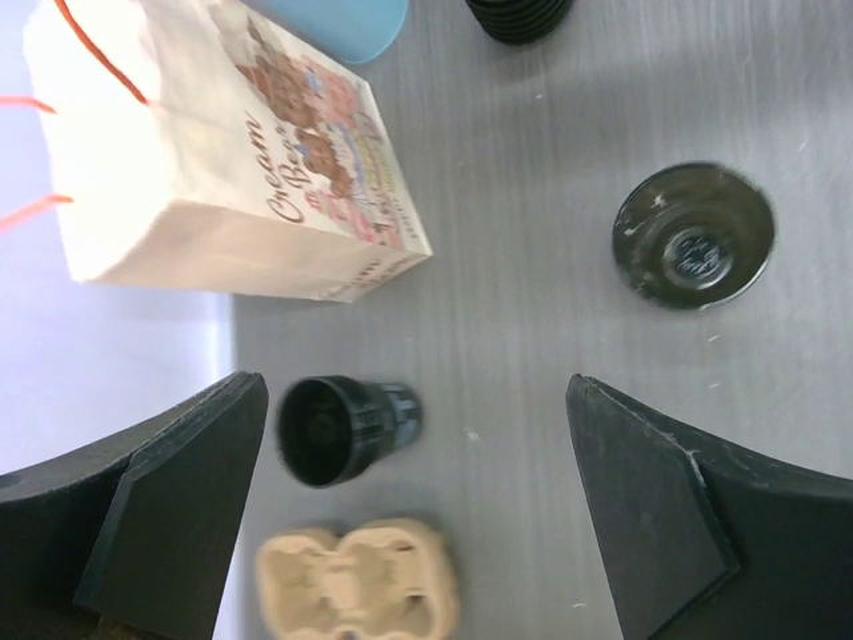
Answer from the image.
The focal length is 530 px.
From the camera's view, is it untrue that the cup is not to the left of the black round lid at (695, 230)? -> Yes.
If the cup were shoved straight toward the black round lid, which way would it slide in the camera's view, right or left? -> Right.
